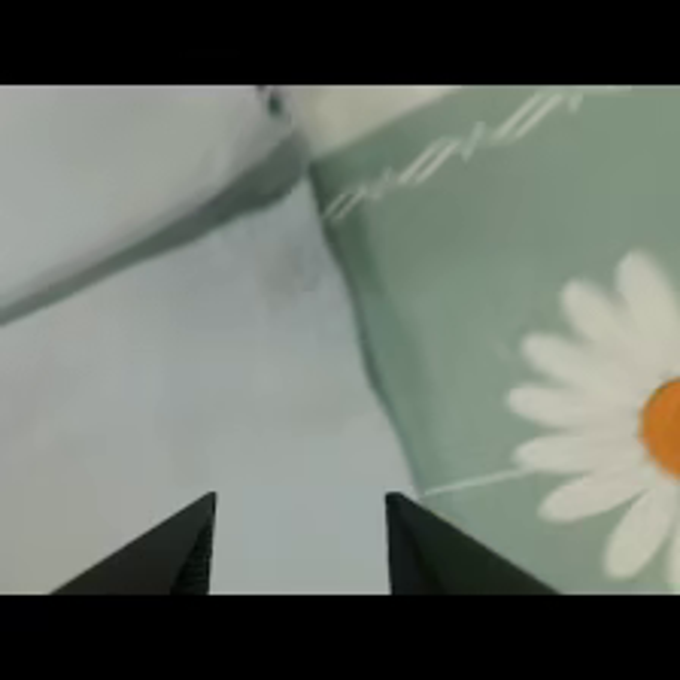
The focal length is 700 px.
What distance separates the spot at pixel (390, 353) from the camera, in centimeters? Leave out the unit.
26.5

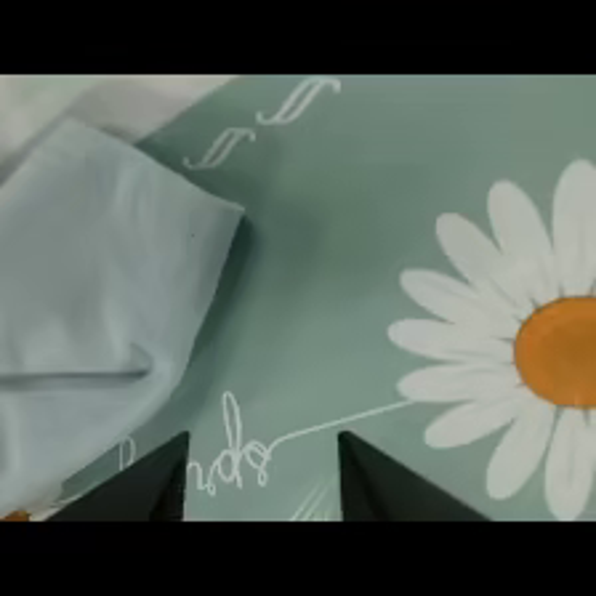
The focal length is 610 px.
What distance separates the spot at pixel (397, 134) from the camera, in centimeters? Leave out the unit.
20.7

